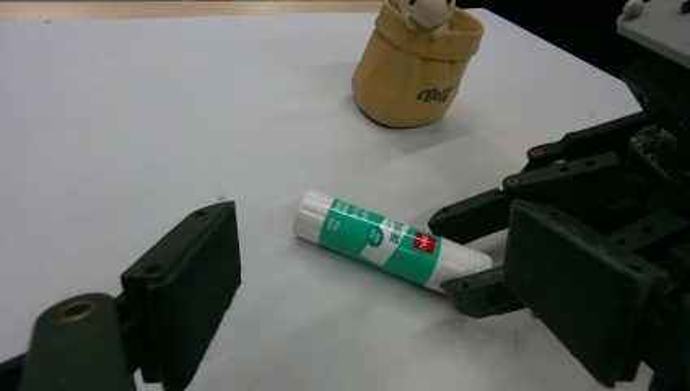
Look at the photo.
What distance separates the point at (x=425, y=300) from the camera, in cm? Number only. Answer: 17.6
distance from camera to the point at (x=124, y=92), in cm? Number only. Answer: 24.4
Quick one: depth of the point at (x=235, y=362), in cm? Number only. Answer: 13.7
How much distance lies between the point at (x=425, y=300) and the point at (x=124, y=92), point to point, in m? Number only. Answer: 0.240
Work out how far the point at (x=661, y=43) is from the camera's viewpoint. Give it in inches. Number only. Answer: 5.0
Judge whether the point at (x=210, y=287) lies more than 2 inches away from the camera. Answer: Yes
